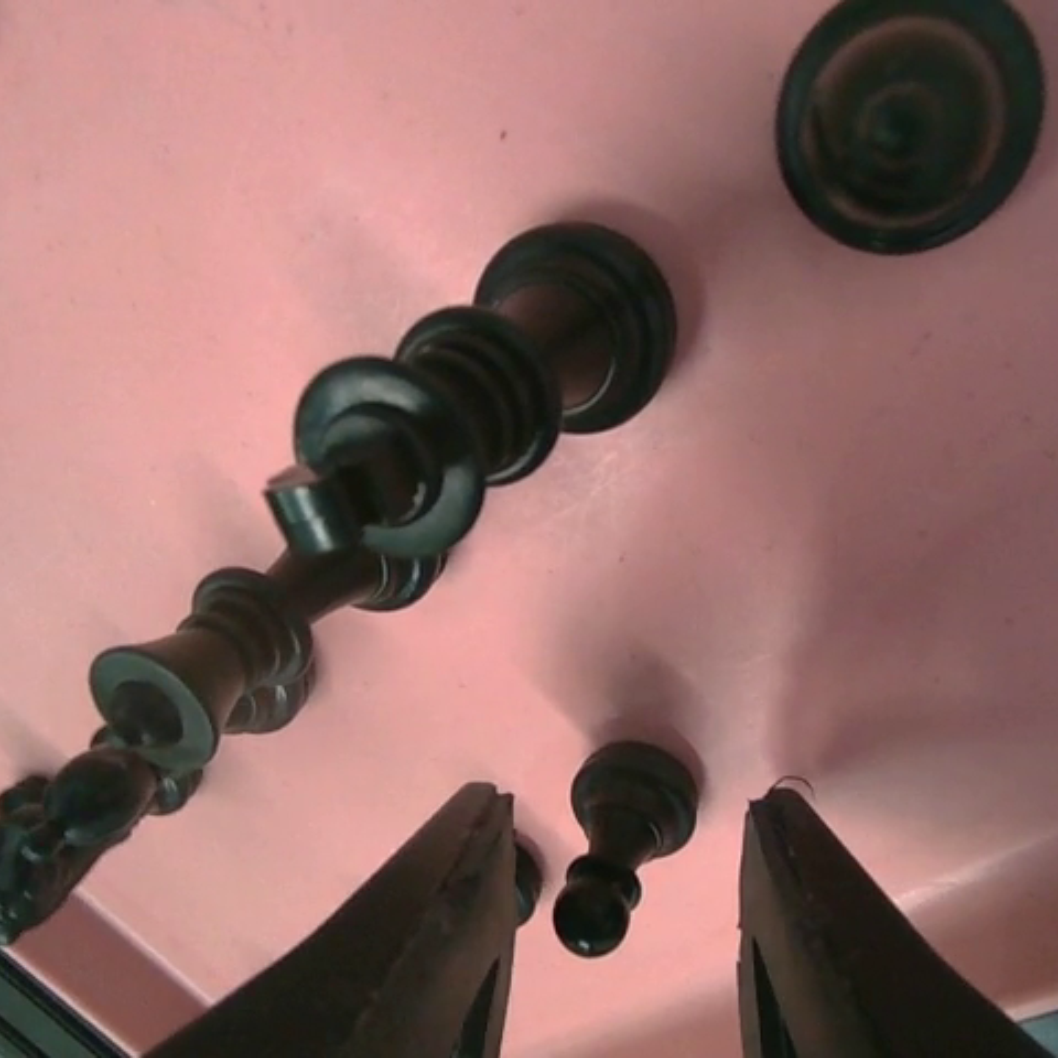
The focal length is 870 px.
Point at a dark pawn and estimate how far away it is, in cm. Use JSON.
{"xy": [913, 98], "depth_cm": 6.2}
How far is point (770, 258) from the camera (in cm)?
7.7
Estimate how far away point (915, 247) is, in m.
0.07
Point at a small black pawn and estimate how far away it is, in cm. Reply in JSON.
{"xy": [633, 794], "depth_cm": 10.3}
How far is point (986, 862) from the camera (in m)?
0.10
